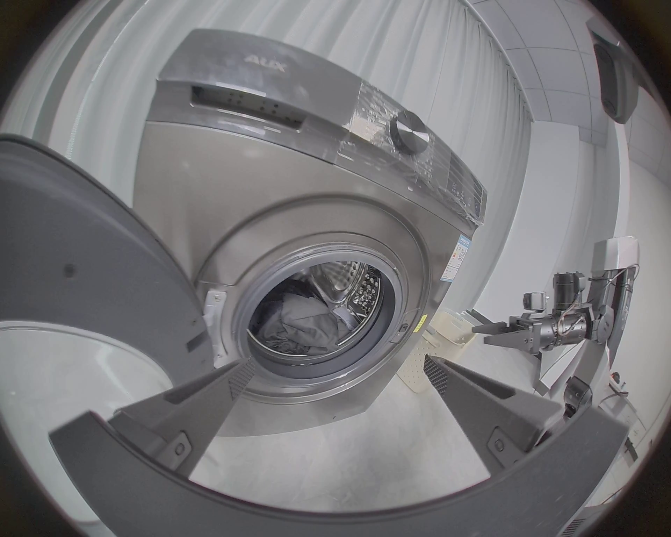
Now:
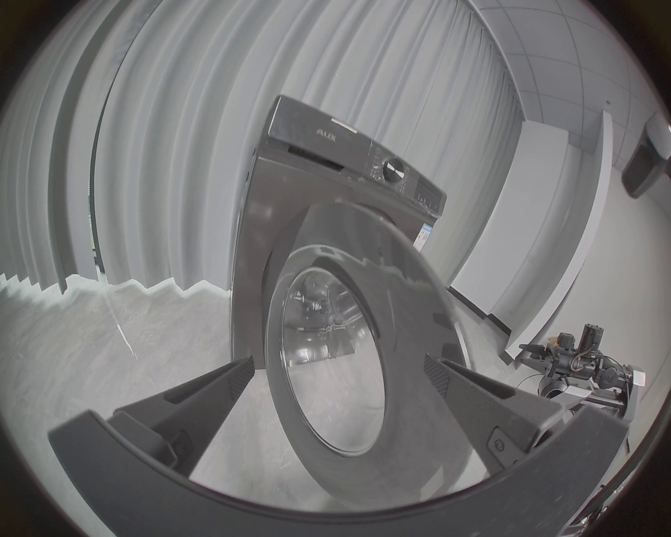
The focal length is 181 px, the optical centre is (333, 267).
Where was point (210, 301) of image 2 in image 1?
hidden
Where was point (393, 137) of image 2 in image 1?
hidden
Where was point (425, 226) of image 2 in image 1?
[461, 238]
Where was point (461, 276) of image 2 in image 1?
[483, 298]
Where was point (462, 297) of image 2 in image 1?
[484, 319]
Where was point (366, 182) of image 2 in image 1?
[358, 150]
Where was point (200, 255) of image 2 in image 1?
hidden
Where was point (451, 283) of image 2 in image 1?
[473, 306]
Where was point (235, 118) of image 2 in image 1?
hidden
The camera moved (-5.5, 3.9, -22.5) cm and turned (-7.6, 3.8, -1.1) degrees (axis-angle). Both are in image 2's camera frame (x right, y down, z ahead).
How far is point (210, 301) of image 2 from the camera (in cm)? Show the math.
In image 1: hidden, so can't triangulate
Depth by eye ≈ 82.2 cm
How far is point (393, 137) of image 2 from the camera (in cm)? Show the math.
In image 1: hidden, so can't triangulate
Depth by eye ≈ 85.4 cm
